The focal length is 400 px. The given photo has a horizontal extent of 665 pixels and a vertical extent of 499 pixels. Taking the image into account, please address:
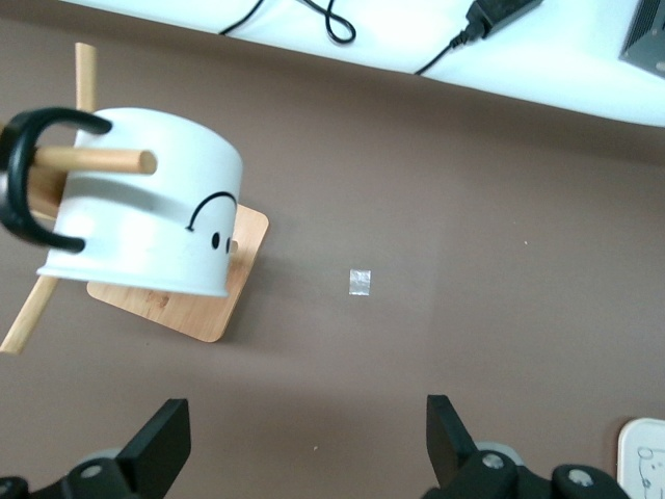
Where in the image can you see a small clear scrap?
[361,282]

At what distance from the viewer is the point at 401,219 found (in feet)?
1.62

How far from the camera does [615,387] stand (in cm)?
48.2

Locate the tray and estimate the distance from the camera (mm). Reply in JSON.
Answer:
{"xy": [646, 457], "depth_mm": 471}

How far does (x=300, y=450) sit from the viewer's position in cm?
44.5

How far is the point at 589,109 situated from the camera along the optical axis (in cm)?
54.8

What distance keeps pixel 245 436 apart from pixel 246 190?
0.921 feet

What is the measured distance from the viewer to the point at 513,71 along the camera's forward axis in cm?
54.8

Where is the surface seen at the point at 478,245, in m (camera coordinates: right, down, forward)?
(0.176, -0.010, 0.496)

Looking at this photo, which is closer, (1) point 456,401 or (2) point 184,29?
(1) point 456,401

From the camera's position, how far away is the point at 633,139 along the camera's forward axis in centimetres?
53.4

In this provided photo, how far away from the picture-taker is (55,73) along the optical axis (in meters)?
0.49

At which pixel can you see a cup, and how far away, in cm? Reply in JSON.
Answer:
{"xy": [145, 203], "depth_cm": 19.1}

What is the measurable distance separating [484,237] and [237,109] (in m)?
0.35

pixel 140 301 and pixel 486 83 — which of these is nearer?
pixel 140 301

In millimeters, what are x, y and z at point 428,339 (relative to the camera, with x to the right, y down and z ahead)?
(109, 101, 474)

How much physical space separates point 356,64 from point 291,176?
0.568 ft

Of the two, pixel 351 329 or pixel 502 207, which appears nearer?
pixel 351 329

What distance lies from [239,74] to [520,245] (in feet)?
1.35

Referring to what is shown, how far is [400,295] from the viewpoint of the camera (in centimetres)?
48.0
